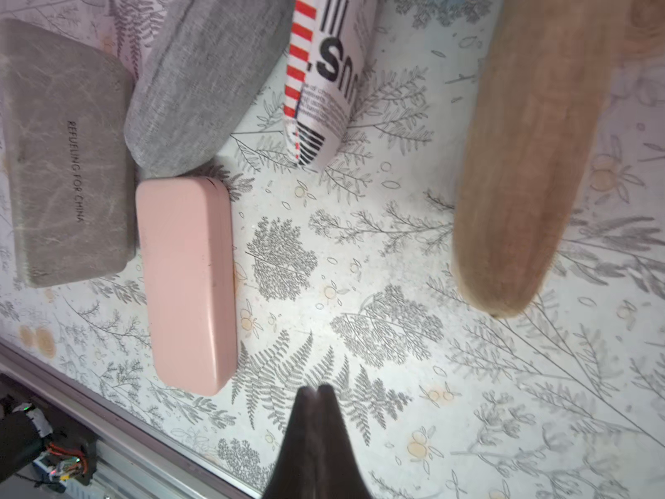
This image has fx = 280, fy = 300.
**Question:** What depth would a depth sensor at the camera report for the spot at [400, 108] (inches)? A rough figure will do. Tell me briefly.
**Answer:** About 7 in from the camera.

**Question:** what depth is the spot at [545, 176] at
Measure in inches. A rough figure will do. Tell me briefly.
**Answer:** About 5 in from the camera.

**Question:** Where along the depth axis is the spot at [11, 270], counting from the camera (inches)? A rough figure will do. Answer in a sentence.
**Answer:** That's 12 in.

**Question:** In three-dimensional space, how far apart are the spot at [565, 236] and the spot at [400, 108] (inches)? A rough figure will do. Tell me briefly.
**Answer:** Roughly 5 in in a straight line.

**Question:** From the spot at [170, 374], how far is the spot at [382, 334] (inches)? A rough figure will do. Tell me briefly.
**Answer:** Best guess: 7 in.

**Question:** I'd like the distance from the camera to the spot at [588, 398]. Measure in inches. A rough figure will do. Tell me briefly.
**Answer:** 7 in from the camera.

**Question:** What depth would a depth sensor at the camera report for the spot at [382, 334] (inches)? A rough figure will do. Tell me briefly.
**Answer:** 8 in.

